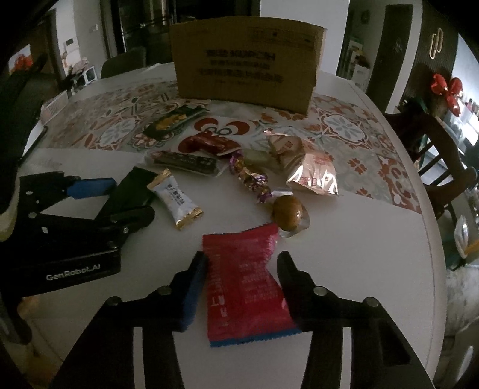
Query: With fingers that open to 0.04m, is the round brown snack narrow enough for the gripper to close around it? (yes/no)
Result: yes
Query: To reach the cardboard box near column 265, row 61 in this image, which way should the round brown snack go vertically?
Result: up
